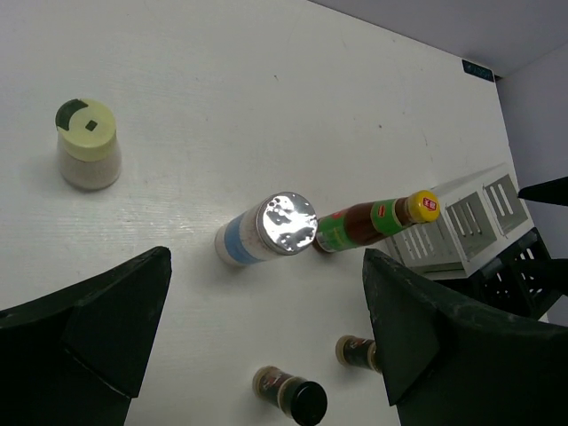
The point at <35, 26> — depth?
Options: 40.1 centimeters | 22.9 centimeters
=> 40.1 centimeters
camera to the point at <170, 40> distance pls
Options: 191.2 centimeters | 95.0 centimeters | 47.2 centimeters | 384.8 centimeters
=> 47.2 centimeters
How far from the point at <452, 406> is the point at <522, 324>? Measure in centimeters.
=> 2.3 centimeters
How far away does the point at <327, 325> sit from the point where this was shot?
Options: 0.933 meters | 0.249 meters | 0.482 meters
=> 0.482 meters
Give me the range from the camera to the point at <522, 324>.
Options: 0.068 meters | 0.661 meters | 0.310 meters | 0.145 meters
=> 0.068 meters
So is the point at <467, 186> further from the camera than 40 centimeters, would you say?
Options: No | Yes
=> Yes
